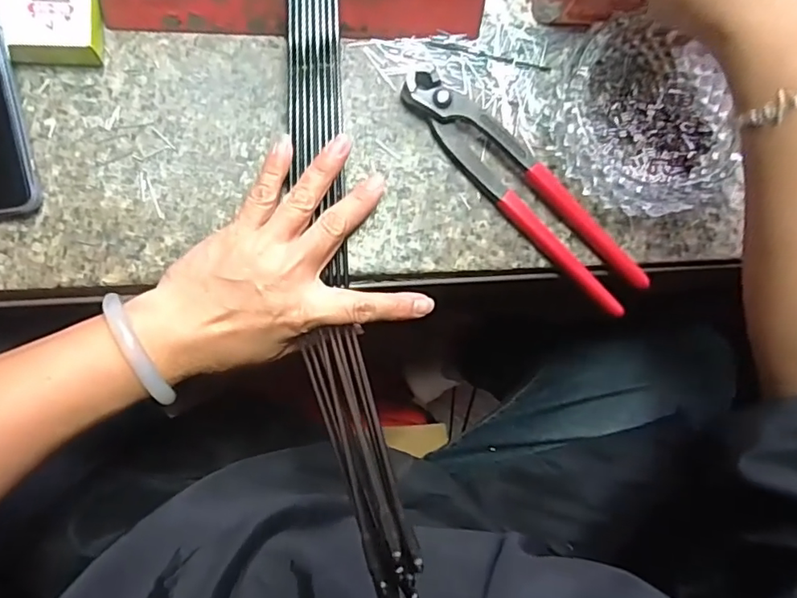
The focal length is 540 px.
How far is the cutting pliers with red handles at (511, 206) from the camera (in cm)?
34.6
